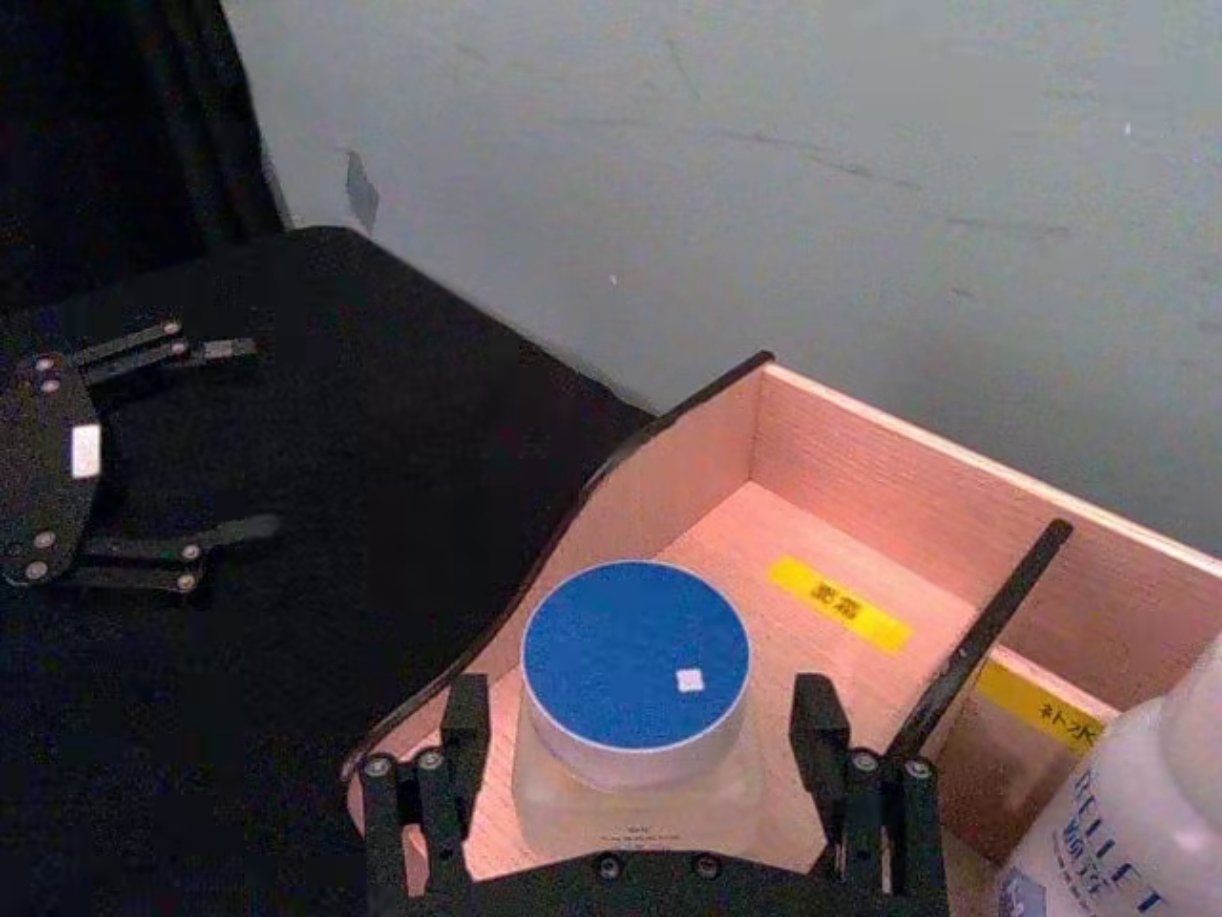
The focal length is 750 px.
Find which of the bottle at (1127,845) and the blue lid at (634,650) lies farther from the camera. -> The blue lid.
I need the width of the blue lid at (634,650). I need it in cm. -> About 5 centimetres.
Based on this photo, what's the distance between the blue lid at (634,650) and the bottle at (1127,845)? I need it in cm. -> About 9 centimetres.
